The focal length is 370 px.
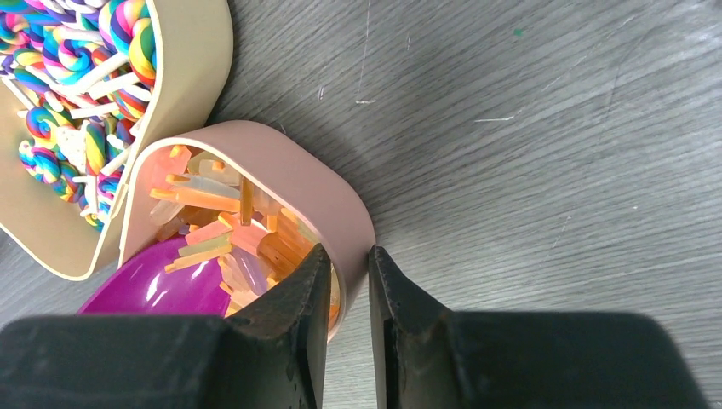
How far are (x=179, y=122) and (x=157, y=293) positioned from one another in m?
0.084

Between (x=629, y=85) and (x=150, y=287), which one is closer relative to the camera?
(x=629, y=85)

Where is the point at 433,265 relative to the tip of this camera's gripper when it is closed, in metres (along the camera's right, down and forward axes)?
(0.037, 0.007, 0.013)

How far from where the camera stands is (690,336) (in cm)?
13.4

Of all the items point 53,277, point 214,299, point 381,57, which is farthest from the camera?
point 53,277

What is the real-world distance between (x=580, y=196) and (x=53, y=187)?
286 mm

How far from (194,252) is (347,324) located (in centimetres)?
8.6

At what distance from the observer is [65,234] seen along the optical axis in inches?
8.67

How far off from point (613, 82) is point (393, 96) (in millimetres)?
70

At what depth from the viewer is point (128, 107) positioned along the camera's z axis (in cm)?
13.8

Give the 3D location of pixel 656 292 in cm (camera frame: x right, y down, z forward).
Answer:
(10.8, 3.0, 13.2)

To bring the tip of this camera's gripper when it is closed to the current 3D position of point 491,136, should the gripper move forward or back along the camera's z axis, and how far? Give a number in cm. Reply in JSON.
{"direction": "back", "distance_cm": 1.9}

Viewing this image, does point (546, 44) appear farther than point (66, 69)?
No

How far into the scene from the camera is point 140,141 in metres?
0.134

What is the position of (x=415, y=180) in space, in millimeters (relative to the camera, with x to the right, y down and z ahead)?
(24, -12, 149)

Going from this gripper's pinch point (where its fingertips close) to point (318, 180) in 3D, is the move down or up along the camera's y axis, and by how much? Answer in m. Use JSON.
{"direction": "up", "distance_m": 0.029}

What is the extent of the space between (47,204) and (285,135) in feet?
0.565

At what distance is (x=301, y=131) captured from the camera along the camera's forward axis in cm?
15.9

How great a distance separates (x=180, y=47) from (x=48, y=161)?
0.150m

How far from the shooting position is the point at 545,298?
14.9cm

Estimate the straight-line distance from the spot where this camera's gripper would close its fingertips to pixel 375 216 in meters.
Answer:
0.023

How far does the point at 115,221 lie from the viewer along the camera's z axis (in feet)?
0.552

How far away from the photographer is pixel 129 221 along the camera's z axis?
155 mm

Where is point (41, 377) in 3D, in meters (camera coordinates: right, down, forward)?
(-0.027, 0.014, 0.031)

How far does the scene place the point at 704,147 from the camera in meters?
0.109

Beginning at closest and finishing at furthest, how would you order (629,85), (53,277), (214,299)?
(629,85) < (214,299) < (53,277)

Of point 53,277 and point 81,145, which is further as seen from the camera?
point 53,277
